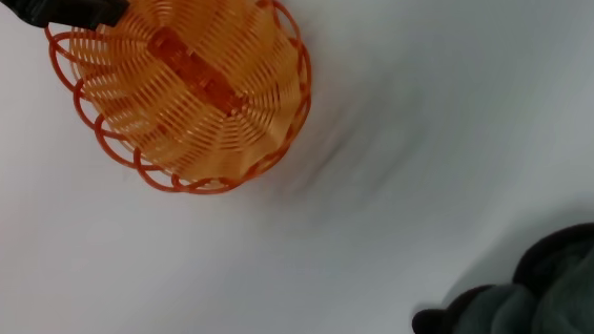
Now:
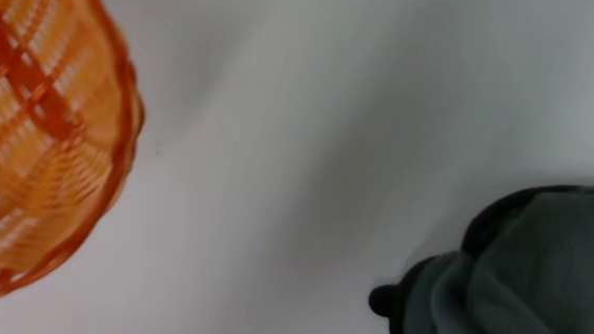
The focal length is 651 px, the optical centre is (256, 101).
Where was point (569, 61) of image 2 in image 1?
out of view
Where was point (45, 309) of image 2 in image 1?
[70, 300]
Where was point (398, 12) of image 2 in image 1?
[469, 28]
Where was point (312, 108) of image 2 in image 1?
[369, 120]
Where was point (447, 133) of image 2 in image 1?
[509, 159]
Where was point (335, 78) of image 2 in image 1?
[396, 90]
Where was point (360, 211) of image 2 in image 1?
[409, 231]
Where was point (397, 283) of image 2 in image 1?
[444, 308]
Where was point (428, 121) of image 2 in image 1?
[490, 144]
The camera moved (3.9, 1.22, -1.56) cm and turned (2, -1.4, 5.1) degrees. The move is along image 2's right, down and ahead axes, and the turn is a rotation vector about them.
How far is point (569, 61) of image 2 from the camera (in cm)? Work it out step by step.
In image 1: out of view, so can't triangulate
Estimated depth ≈ 33.8 cm
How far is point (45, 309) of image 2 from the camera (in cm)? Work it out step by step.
In image 1: (70, 300)
Lens distortion: small
Without the rotation = (70, 300) rotated by (-2, 1.4, -5.1) degrees = (104, 339)
Parallax in x = 104 − 45 = 59 px
Pixels from centre = 104 − 256 = -152 px
Depth = (focal length × move right − pixels from centre × move ahead) ÷ parallax = (651 × 3.9 − (-152) × (-1.56)) ÷ 59 = (2538.9 − 237.12) ÷ 59 = 2301.78 ÷ 59 = 39.0 cm
